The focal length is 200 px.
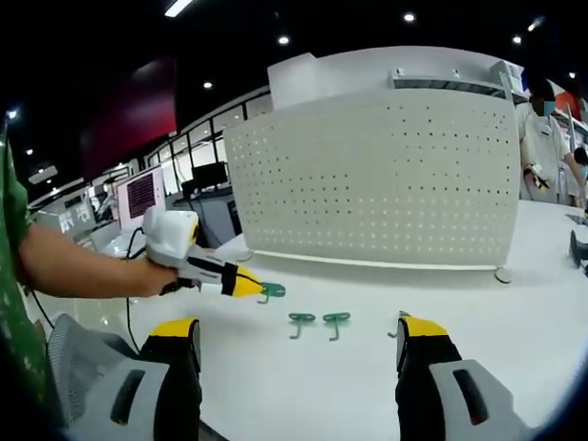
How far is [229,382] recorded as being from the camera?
0.201m

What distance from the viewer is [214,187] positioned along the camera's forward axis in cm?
274.4

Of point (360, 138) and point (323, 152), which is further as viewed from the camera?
point (323, 152)

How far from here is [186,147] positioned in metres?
4.695

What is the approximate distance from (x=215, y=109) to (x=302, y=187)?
4.488 meters

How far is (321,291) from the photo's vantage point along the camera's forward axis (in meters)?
0.379

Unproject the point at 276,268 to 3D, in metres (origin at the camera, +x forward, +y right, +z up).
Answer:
(0.493, -0.044, -0.120)

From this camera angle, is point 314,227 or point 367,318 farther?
point 314,227

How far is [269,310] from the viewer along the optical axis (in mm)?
347

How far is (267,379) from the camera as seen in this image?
20.6 cm

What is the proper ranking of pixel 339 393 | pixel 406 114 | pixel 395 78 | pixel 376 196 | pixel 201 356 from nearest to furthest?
pixel 339 393, pixel 201 356, pixel 406 114, pixel 376 196, pixel 395 78

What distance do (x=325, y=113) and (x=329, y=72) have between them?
267.2 cm

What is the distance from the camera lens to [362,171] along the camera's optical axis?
0.374 meters

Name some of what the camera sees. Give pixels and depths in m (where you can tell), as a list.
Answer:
- green hook (271, 290): 0.299 m
- perforated white panel (373, 174): 0.365 m
- white table (525, 278)

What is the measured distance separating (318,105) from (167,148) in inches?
246.89

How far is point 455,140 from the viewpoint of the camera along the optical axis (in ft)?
0.856

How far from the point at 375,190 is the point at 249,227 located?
0.359 m

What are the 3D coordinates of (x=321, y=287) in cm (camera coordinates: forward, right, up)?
(39.1, 5.5, -13.6)
